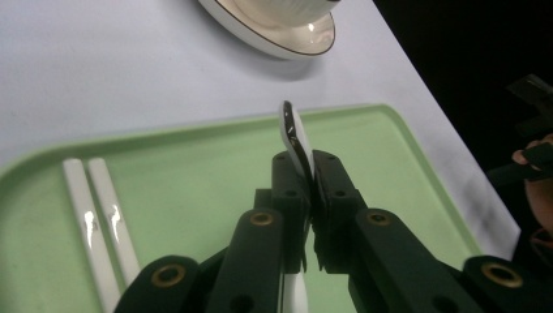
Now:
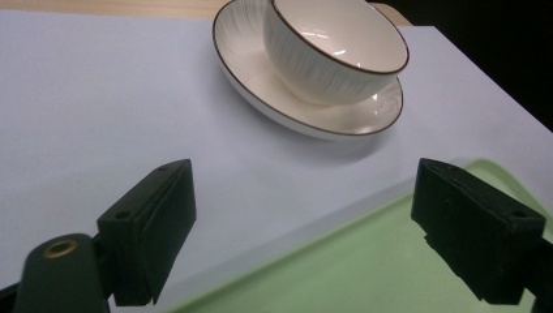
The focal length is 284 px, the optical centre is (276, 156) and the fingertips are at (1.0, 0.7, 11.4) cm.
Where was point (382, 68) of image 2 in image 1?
out of view
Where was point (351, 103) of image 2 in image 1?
[291, 26]
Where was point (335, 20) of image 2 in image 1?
out of view
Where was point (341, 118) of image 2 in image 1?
[280, 40]
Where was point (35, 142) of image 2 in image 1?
out of view
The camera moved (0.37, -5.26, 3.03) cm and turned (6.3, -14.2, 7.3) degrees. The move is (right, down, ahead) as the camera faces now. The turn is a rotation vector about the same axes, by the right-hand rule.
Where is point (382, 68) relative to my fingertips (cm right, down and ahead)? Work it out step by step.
In image 1: out of view, so can't triangulate
Depth by eye ≈ 22.8 cm
Right of the camera = (x - centre x) * depth / focal length = (382 - 276) * 22.8 / 284 = 8.5 cm
Down from the camera = (y - centre y) * depth / focal length = (68 - 156) * 22.8 / 284 = -7.1 cm
From the fingertips = (right, down, depth) - fingertips = (8.5, -7.1, 22.8) - (1.0, 0.7, 11.4) = (7.5, -7.8, 11.4) cm
Between the fingers? no
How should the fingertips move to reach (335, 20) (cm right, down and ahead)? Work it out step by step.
In image 1: out of view, so can't triangulate
Depth by eye ≈ 25.2 cm
Right of the camera = (x - centre x) * depth / focal length = (335 - 276) * 25.2 / 284 = 5.2 cm
Down from the camera = (y - centre y) * depth / focal length = (20 - 156) * 25.2 / 284 = -12.1 cm
From the fingertips = (right, down, depth) - fingertips = (5.2, -12.1, 25.2) - (1.0, 0.7, 11.4) = (4.2, -12.8, 13.8) cm
Between the fingers? no
